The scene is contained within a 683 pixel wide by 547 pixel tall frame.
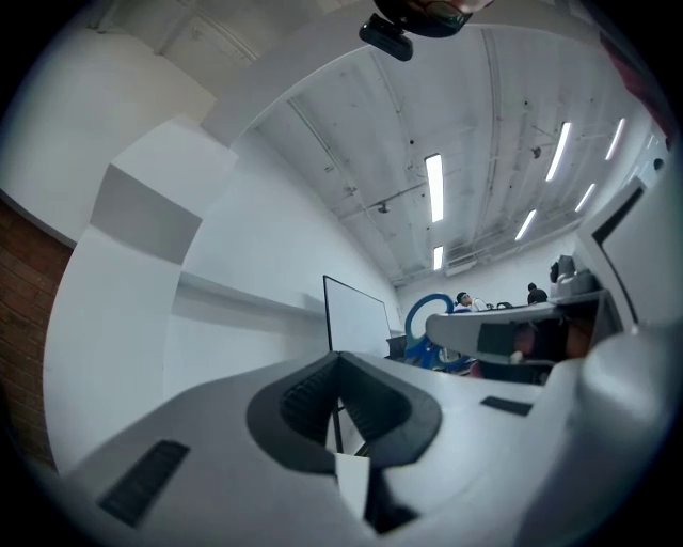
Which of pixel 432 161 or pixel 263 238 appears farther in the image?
pixel 432 161

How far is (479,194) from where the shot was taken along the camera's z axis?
2.64 m

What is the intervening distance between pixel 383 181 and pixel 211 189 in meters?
2.34

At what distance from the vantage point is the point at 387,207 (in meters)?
2.14

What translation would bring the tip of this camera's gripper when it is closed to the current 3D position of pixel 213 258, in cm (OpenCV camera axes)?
(-58.1, -11.9, 51.0)

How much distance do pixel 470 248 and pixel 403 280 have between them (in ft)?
7.92

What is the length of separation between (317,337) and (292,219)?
1.04m

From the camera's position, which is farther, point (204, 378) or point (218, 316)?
point (218, 316)

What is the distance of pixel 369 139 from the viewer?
5.467ft

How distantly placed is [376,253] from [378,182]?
1703 millimetres

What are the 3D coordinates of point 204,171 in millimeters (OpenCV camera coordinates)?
(-569, -423, 487)

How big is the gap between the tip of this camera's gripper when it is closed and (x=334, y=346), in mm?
947

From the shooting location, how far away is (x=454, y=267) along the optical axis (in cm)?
442.0

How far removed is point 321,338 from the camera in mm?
1359

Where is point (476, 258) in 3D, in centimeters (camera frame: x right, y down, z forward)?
(427.6, -45.6, 417.1)

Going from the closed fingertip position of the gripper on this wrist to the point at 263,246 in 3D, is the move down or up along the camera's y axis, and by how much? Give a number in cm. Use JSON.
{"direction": "up", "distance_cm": 21.6}

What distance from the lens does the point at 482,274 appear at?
4328 millimetres

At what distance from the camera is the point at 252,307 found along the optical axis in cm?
88.3

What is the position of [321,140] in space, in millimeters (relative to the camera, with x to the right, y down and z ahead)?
(-202, -1432, 1452)

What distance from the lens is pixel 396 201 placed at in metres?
2.64

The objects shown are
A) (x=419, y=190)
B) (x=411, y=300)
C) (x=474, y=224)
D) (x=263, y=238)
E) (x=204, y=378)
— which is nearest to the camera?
(x=204, y=378)

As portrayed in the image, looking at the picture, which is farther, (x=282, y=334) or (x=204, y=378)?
(x=282, y=334)

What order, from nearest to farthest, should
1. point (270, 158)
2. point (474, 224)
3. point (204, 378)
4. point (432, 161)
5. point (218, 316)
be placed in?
1. point (204, 378)
2. point (218, 316)
3. point (270, 158)
4. point (432, 161)
5. point (474, 224)

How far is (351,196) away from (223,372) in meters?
2.24

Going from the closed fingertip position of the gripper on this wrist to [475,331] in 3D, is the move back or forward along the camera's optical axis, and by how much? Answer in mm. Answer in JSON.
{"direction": "back", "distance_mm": 20}

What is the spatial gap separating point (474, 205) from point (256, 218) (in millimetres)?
4269

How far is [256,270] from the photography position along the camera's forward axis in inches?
32.67
